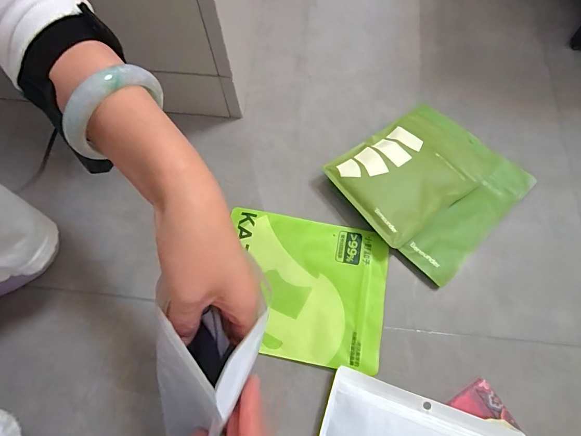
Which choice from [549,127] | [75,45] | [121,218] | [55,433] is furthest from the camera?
[549,127]

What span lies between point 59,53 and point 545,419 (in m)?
0.559

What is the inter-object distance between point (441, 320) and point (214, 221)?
13.02 inches

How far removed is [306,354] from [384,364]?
0.091 meters

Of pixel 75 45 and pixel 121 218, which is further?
pixel 121 218

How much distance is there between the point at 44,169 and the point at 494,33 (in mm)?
758

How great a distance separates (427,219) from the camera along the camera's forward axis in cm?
43.2

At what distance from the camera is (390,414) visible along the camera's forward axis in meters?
0.348

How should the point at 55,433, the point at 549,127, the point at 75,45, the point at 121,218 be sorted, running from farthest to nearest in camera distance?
the point at 549,127, the point at 121,218, the point at 55,433, the point at 75,45

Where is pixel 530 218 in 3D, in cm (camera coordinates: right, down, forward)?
(32.5, 0.1, 45.6)

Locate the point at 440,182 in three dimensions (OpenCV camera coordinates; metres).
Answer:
(0.199, -0.047, 0.446)

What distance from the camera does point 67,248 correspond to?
0.444 m

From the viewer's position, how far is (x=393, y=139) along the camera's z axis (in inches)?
18.53

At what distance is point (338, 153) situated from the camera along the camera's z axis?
0.482m

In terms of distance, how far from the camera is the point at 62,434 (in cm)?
36.6

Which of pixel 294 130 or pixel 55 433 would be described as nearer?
pixel 55 433

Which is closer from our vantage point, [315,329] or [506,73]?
[315,329]

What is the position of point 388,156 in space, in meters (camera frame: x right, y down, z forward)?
(0.133, -0.083, 0.456)

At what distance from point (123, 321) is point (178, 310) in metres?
0.260

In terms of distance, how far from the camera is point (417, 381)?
15.09 inches

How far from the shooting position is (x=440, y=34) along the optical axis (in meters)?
0.588

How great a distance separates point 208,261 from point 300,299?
9.19 inches

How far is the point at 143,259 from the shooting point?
0.434 m
